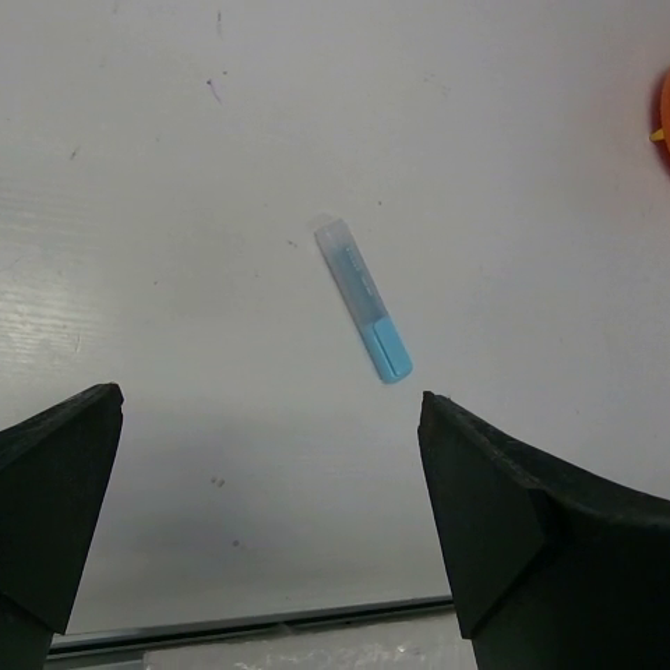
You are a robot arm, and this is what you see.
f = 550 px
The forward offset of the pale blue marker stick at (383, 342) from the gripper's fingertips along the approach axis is 15cm.
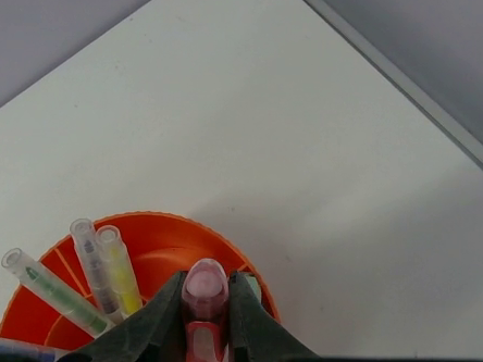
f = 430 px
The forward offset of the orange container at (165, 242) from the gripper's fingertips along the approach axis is 8cm.
